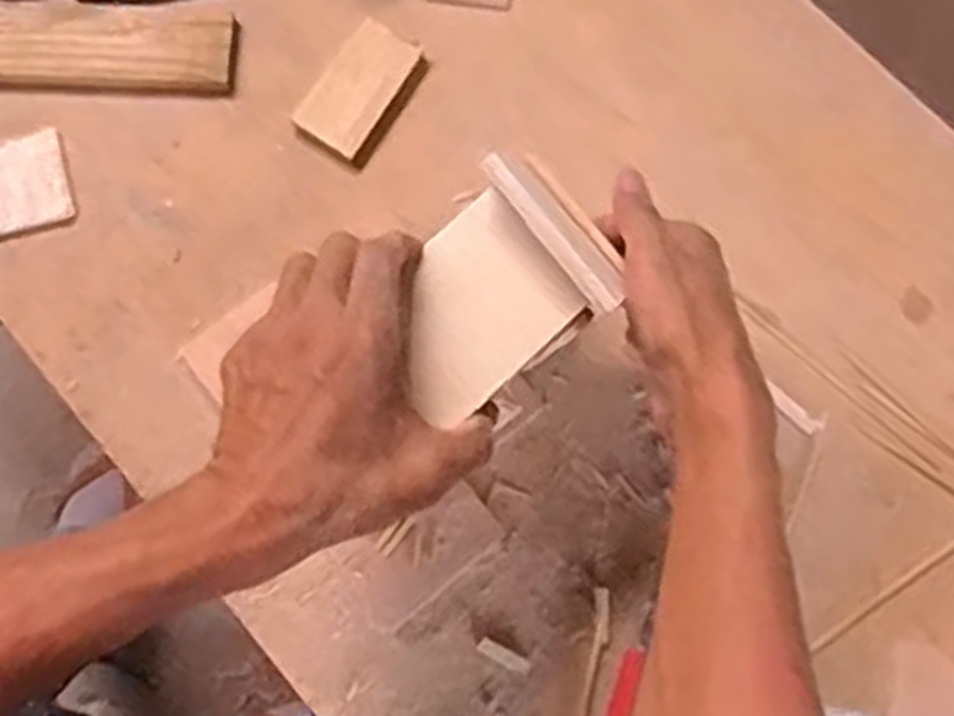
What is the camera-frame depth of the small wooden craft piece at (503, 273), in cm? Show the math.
Edge pixels: (411, 405), (617, 252)
Physical span across the view ≈ 11.5 cm
Span in pixels = sqrt((617 - 411)^2 + (405 - 252)^2) = 257 px
Focal length ≈ 1070 px
Distance from the camera = focal length * physical span / span in pixels = 1070 * 11.5 / 257 = 47.9 cm
